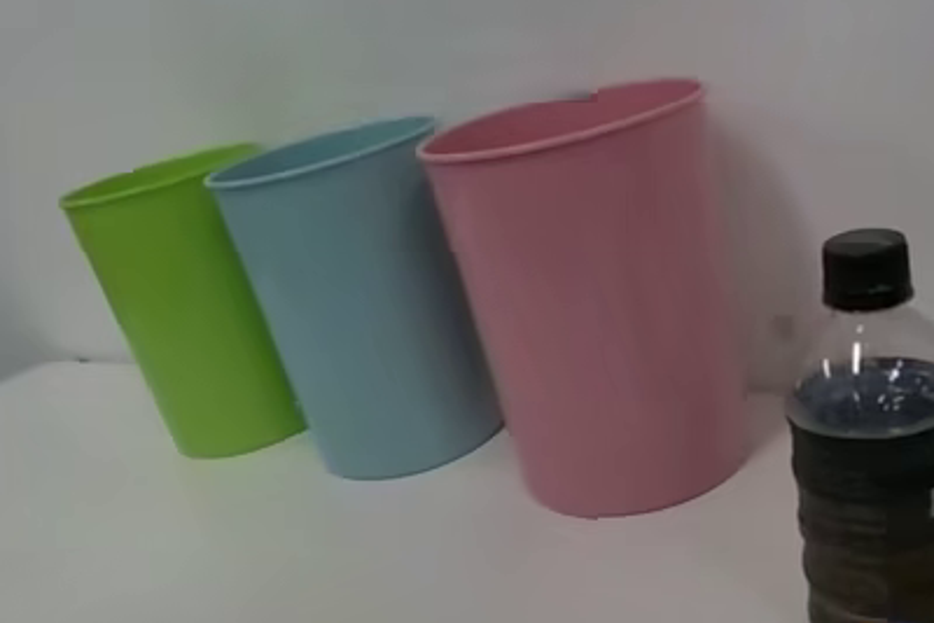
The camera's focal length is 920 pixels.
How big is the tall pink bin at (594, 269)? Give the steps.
Physical size ~ 26.2 cm
Opposite edges: (557, 101), (643, 509)
Size in the image = sqrt((643 - 557)**2 + (509 - 101)**2) = 417 px
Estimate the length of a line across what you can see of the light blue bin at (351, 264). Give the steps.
Physical size ~ 26.2 cm
Opposite edges: (316, 138), (400, 473)
Size in the image = sqrt((400 - 316)**2 + (473 - 138)**2) = 345 px
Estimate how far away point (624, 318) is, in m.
0.49
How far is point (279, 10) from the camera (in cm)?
69.0
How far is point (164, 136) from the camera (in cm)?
82.0
